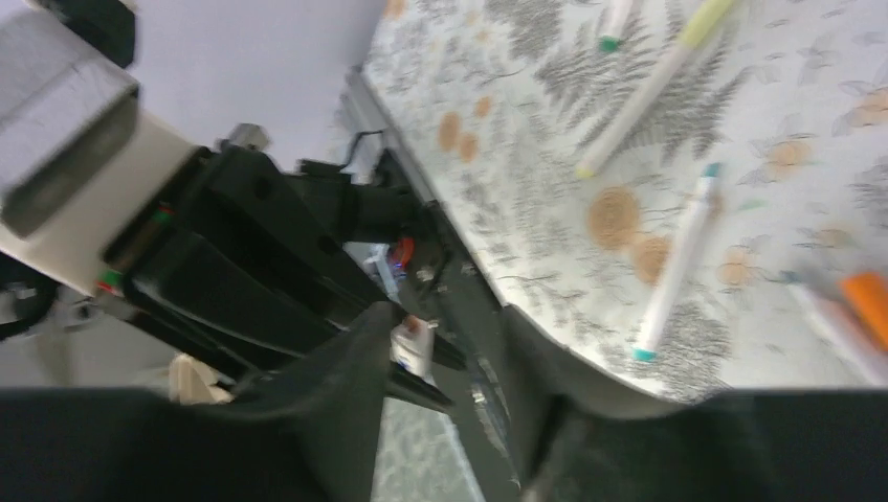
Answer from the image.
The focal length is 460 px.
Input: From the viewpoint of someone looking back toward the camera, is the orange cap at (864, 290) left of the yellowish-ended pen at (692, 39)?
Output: Yes
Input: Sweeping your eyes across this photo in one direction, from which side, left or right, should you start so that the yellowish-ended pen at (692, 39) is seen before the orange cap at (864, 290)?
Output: Left
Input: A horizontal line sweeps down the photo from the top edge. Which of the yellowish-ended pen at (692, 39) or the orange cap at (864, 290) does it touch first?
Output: The yellowish-ended pen
